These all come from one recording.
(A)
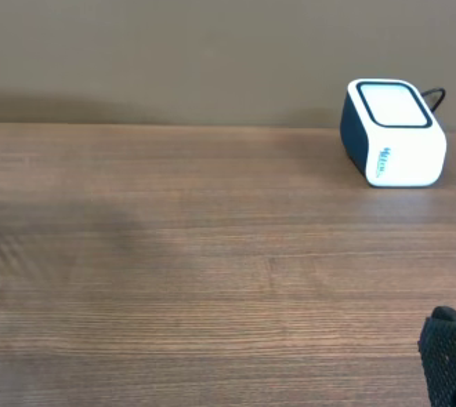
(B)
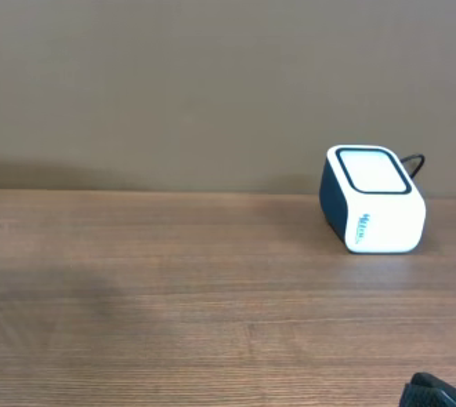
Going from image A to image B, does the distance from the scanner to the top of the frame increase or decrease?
increase
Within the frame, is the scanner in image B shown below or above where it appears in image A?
below
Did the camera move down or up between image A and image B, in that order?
up
